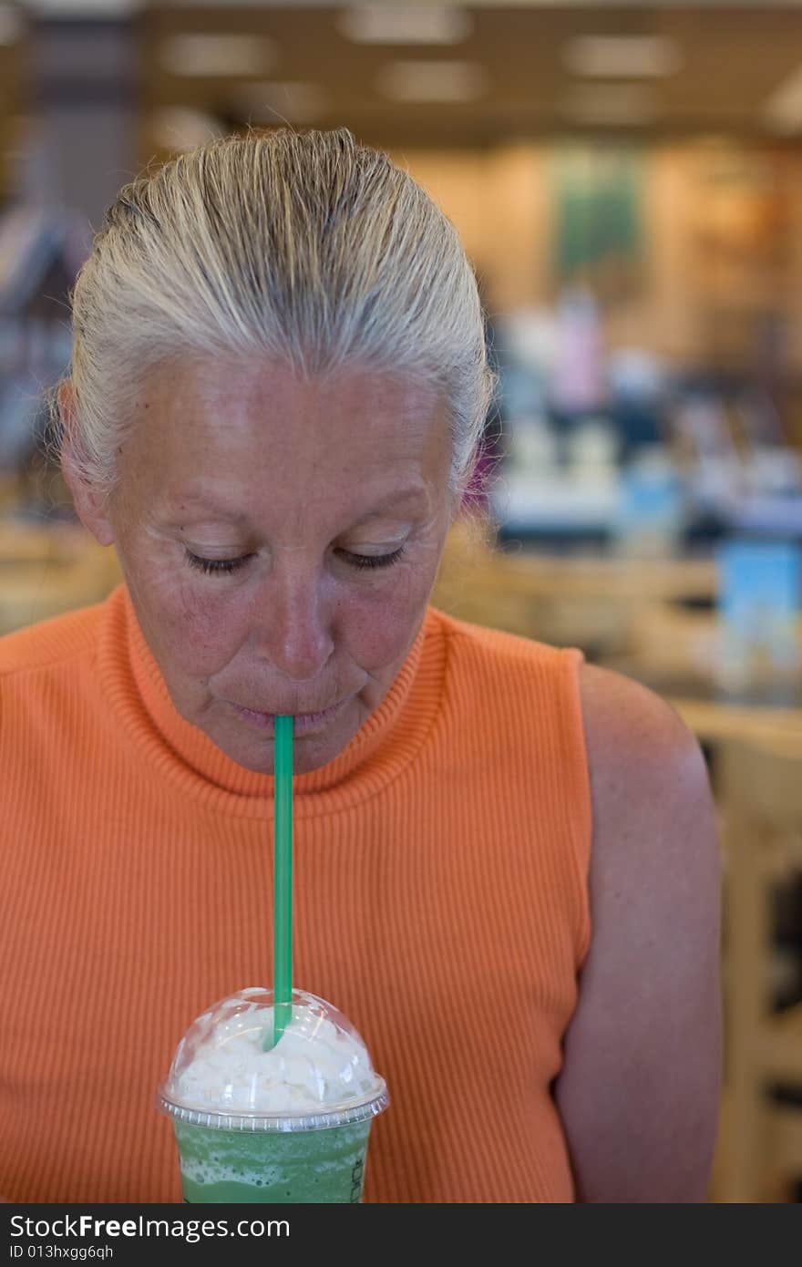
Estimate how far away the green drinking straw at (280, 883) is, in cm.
80.4
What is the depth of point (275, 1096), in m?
0.726
